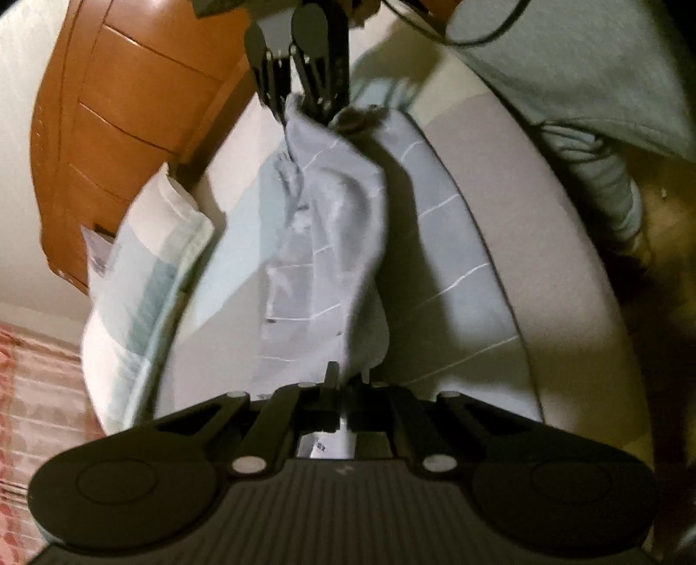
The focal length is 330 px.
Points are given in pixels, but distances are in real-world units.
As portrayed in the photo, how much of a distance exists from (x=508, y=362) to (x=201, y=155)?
2.800ft

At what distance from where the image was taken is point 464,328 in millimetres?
163

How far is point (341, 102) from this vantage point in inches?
8.22

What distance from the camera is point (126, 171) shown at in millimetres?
756

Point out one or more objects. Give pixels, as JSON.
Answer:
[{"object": "grey garment", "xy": [322, 243]}]

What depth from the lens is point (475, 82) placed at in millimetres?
190

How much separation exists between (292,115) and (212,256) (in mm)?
364

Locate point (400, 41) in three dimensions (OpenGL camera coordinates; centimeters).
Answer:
(6.0, 27.0, -26.4)

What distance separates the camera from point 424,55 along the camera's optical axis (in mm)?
233

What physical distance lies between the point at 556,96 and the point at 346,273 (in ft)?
0.68

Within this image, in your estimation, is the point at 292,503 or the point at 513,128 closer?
the point at 292,503

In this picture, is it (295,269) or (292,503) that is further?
(295,269)

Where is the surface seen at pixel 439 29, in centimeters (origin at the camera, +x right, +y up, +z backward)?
(9.6, 27.0, -23.9)

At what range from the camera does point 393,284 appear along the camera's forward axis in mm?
206

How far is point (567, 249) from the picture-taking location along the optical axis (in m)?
0.13

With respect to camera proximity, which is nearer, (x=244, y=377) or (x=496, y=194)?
(x=496, y=194)

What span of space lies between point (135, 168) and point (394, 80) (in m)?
0.84

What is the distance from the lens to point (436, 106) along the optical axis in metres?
0.21
